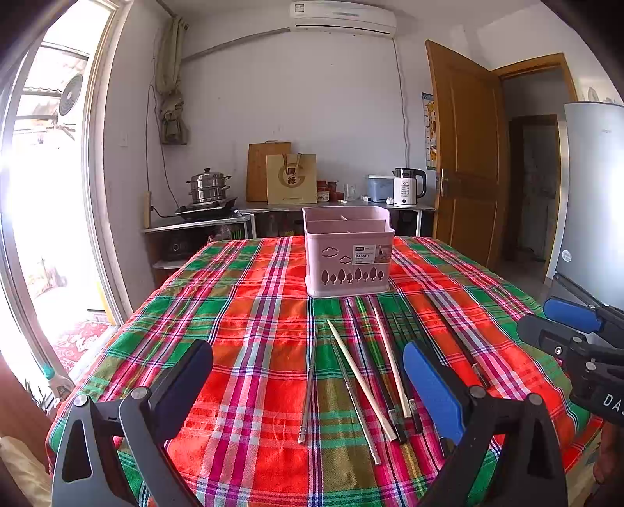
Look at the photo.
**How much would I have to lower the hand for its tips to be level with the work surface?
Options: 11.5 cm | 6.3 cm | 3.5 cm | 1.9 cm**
11.5 cm

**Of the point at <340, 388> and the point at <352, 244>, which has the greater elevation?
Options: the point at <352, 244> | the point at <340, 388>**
the point at <352, 244>

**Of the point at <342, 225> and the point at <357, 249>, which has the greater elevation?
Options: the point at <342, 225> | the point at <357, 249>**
the point at <342, 225>

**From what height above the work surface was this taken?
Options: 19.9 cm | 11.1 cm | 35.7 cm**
19.9 cm

